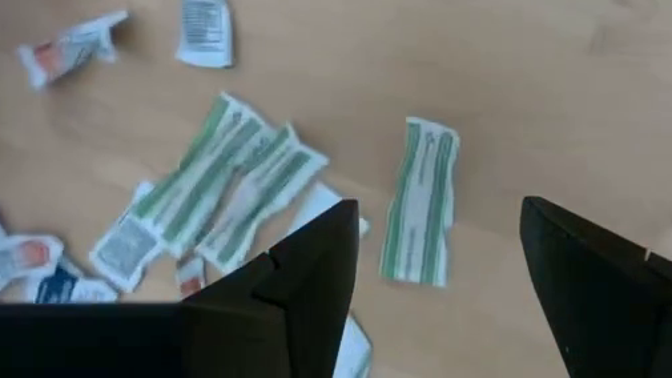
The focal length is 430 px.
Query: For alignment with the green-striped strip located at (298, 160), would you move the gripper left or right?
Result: Left
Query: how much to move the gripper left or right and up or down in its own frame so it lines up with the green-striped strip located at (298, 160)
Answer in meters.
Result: 0.057 m left, 0.025 m down
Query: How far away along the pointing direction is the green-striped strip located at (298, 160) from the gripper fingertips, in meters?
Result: 0.094 m
